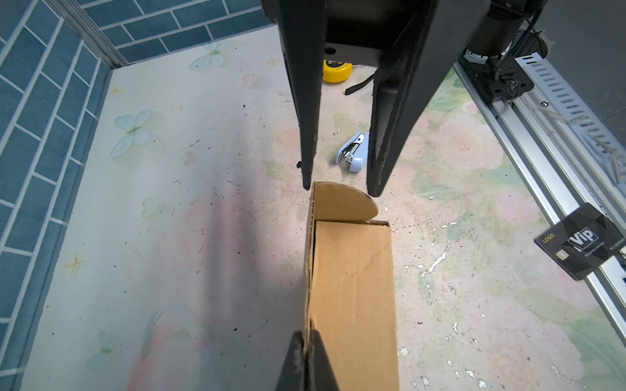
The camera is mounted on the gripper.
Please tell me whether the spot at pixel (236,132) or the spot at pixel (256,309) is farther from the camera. The farther one is the spot at pixel (236,132).
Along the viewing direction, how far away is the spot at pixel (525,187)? Maybe 29.3 cm.
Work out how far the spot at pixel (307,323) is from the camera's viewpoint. That's 9.3 cm.
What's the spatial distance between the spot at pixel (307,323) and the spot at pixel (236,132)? 37.9 cm
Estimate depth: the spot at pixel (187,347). Roughly 27.9 cm.
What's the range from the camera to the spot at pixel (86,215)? The depth is 38.2 cm.
